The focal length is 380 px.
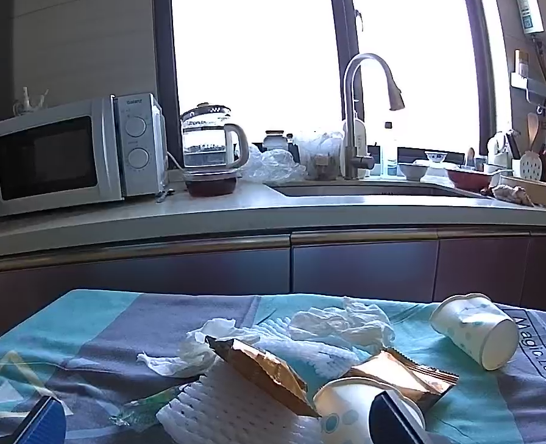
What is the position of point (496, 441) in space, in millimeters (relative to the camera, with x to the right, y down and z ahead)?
(181, 152, 213)

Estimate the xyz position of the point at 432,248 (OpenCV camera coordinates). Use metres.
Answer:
(0.353, 0.044, 0.771)

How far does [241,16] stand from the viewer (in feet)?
4.16

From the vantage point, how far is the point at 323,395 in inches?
8.49

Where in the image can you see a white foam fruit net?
[244,440]

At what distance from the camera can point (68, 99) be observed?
3.510 ft

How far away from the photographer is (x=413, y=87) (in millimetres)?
1452

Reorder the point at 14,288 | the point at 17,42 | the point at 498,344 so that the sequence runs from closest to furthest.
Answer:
the point at 498,344 → the point at 14,288 → the point at 17,42

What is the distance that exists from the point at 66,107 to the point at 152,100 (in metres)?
0.20

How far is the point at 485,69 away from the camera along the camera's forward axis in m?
1.49

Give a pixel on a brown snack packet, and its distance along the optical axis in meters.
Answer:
(262, 373), 0.200 meters

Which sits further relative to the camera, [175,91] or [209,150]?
[175,91]

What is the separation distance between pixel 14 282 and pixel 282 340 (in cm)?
59.5

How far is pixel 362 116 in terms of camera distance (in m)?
1.29

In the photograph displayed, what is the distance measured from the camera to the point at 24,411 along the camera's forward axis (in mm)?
234

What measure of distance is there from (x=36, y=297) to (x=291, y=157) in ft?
2.74

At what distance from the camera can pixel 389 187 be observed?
1.23 m

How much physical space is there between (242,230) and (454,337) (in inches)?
17.30

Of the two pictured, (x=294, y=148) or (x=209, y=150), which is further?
(x=294, y=148)

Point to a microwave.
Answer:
(73, 157)
